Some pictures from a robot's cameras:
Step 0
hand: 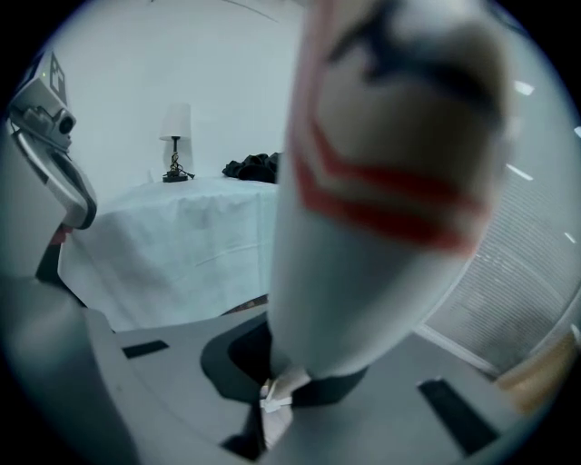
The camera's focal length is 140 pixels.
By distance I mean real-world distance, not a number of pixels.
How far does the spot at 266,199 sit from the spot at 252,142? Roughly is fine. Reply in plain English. Between the spot at 252,142 and the spot at 266,199, the distance is 684 mm.
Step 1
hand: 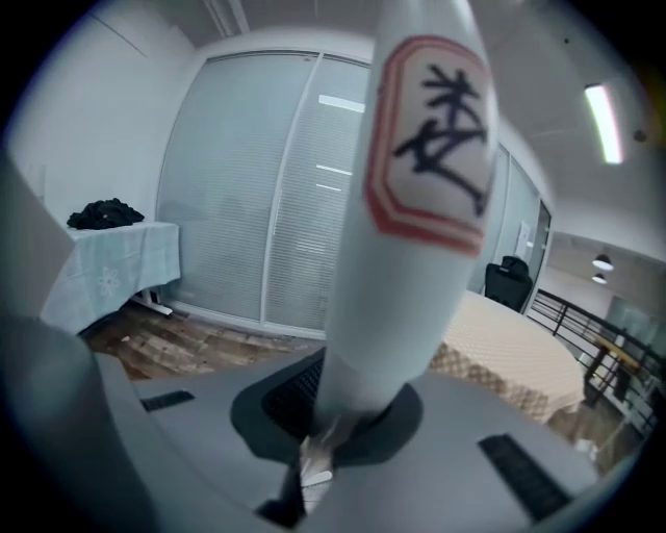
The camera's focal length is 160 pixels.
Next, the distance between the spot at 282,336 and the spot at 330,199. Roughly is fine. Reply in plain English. The direct distance between the spot at 282,336 and the spot at 330,199 works out to 1118 mm.
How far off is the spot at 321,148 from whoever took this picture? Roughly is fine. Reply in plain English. As far as I can tell, the spot at 321,148 is 882 mm from the camera.
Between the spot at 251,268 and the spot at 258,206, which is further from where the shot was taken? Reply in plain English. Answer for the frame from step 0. Comparing the spot at 258,206 with the spot at 251,268, the object at greater depth is the spot at 251,268.
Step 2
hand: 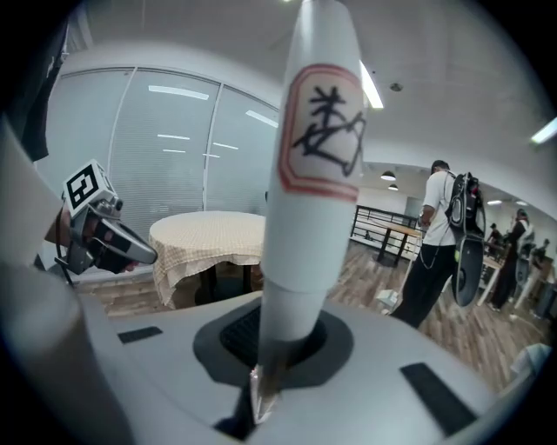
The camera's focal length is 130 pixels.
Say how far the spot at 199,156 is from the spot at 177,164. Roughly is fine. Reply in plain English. As the crow flies, the spot at 199,156 to the spot at 177,164 is 262 mm.
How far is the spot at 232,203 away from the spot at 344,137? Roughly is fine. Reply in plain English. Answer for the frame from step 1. A straight line from the spot at 232,203 to the spot at 344,137 would be 880 mm long.
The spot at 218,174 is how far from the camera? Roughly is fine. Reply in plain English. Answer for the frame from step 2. Relative to the camera, the spot at 218,174 sits at a depth of 1489 mm.
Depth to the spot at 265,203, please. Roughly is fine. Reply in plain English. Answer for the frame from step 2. In camera coordinates, the spot at 265,203 has a depth of 2083 mm.
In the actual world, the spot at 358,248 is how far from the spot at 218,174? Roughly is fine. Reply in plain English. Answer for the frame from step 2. Between the spot at 358,248 and the spot at 218,174, the distance is 3134 mm.
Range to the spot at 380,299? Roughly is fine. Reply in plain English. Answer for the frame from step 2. The distance from the camera to the spot at 380,299 is 1196 mm.
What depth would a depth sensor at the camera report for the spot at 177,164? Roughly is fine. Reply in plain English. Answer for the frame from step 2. The distance between the camera and the spot at 177,164 comes out to 1149 mm.
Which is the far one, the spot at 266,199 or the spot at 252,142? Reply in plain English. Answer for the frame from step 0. Looking at the spot at 266,199 and the spot at 252,142, the one further back is the spot at 252,142.
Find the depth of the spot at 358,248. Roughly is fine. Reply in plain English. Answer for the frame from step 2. The z-distance from the camera to the spot at 358,248 is 2806 mm.
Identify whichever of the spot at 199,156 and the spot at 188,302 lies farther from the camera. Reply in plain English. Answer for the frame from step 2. Measured from the camera, the farther of the spot at 199,156 and the spot at 188,302 is the spot at 199,156.
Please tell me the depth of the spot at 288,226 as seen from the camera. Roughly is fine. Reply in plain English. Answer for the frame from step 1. In camera coordinates, the spot at 288,226 has a depth of 1011 mm.
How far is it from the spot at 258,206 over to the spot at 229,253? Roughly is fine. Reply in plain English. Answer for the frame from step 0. The direct distance between the spot at 258,206 and the spot at 229,253 works out to 160 mm.
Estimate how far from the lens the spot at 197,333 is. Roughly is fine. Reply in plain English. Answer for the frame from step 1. The spot at 197,333 is at a depth of 921 mm.
